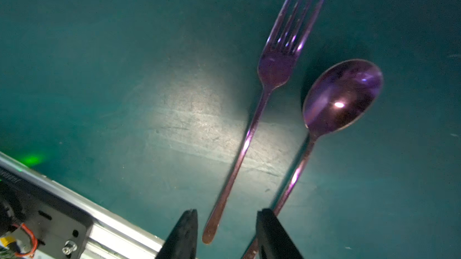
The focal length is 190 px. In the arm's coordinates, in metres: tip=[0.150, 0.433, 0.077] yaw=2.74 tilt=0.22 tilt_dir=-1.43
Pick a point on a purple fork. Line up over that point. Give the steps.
Purple fork: at (254, 121)
Spot straight below the gripper: (231, 164)
Gap right in the picture: about 0.016 m
Gap up in the picture: about 0.036 m
Picture right, in the arm's axes = (cos(yaw), sin(yaw)) = (cos(2.74), sin(2.74)) = (-0.920, 0.391)
Picture up, in the arm's axes = (-sin(yaw), cos(yaw)) = (-0.391, -0.920)
Move = gap right * picture right + gap up * picture up = 0.016 * (-0.920, 0.391) + 0.036 * (-0.391, -0.920) = (-0.029, -0.027) m
Goal = tip + move = (0.150, 0.433) + (-0.029, -0.027) = (0.121, 0.406) m
Distance to move = sqrt((-0.029)^2 + (-0.027)^2) = 0.040 m
Already lined up (within 0.02 m)? 0.040 >= 0.02, so no
